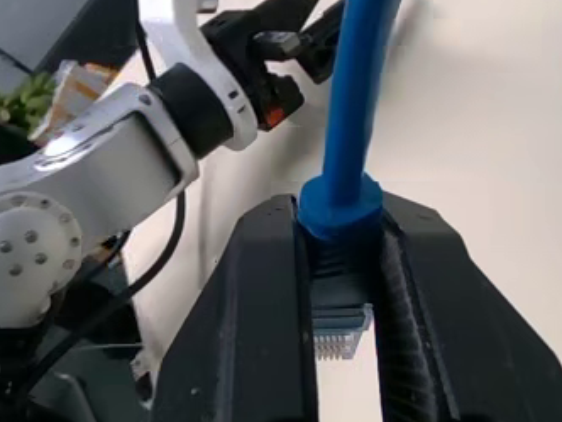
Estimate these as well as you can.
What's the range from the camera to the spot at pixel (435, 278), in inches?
2.9
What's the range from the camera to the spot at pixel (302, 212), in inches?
3.4
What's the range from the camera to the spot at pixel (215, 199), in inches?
16.5
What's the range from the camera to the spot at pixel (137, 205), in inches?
12.9
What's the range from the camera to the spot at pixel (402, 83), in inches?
13.1
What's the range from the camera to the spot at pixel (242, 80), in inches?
13.7
